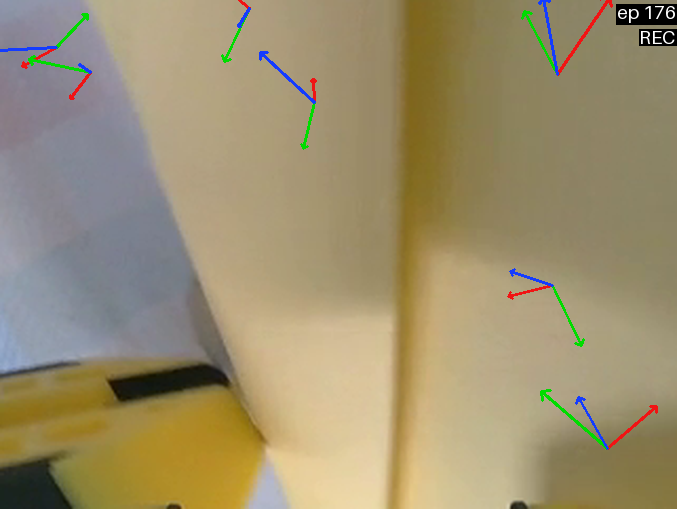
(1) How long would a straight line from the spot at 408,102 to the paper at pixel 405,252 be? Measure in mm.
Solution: 20 mm
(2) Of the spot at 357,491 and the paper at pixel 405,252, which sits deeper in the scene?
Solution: the spot at 357,491
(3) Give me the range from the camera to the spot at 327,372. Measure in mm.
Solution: 128 mm
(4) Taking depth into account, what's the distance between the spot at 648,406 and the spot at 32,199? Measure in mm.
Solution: 162 mm
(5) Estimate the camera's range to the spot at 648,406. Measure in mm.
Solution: 83 mm
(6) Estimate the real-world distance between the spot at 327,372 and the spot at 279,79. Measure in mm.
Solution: 48 mm
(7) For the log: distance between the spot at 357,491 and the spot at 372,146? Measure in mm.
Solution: 65 mm
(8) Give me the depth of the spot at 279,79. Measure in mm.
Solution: 103 mm
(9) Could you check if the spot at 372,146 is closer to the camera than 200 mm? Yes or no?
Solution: yes
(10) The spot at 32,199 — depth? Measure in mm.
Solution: 202 mm
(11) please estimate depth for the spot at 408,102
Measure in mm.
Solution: 88 mm
